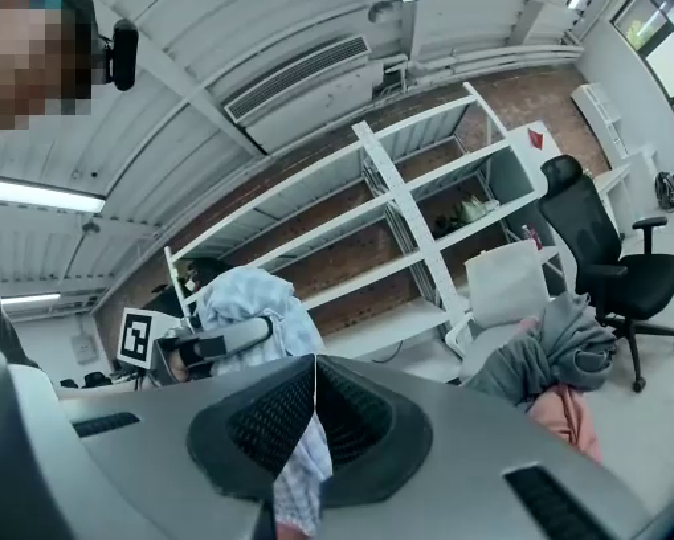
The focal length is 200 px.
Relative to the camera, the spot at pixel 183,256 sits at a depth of 1.50 m.
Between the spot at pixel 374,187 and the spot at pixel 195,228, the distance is 2.24 m.
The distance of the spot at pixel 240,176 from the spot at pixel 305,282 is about 1.38 m.
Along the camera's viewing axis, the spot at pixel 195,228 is 2.19 m out.
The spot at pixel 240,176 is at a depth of 1.93 m.
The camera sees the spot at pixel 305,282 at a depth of 2.01 m.
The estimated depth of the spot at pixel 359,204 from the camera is 1.89 m.
